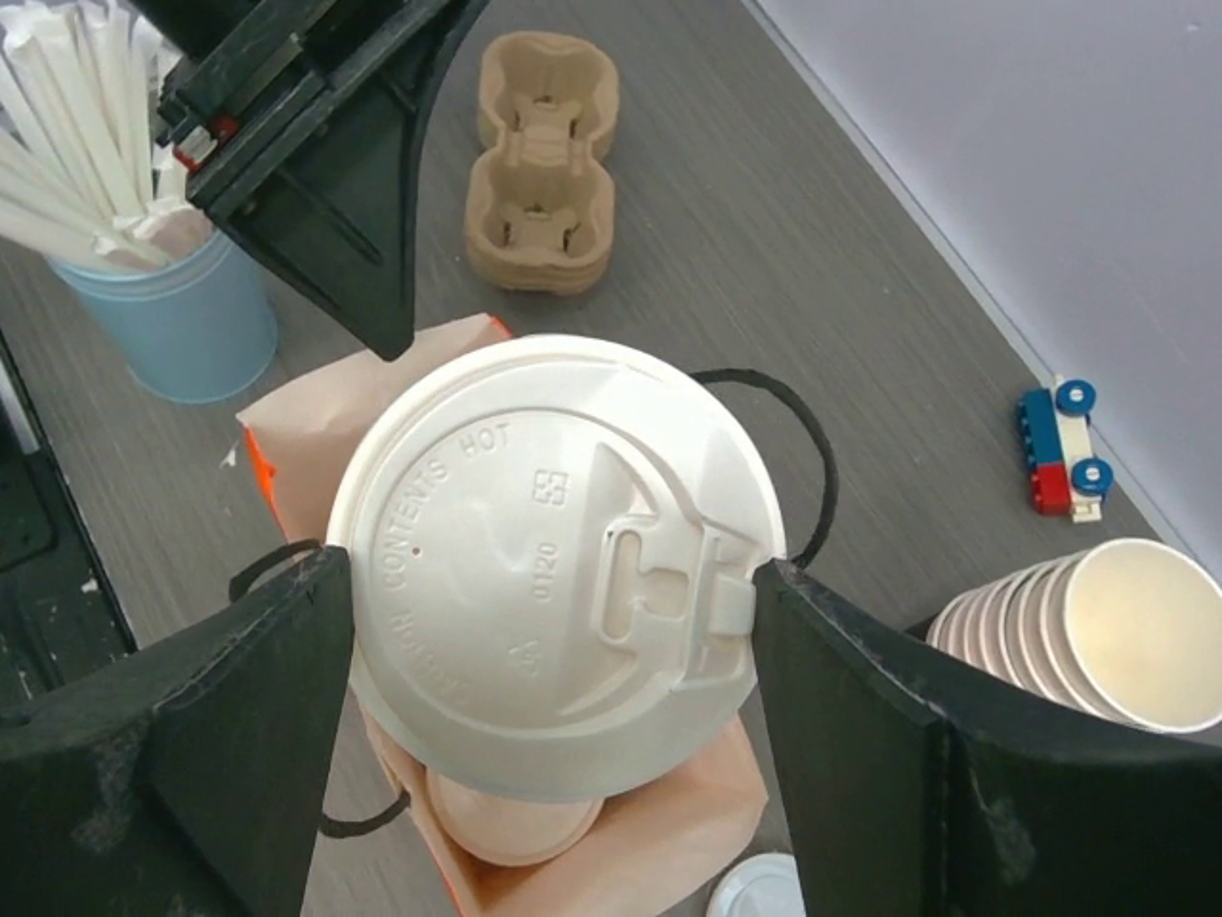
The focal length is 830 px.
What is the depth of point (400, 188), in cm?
24.9
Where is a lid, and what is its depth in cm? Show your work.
Location: (554, 524)
Opposite edges: (498, 793), (601, 342)
Apparent size = √((601 − 498)² + (793 − 342)²) = 463 px
Physical size ≈ 8.4 cm
Distance = focal length × physical size / apparent size = 830 × 8.4 / 463 = 15.1 cm
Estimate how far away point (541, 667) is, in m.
0.146
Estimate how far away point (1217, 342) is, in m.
0.583
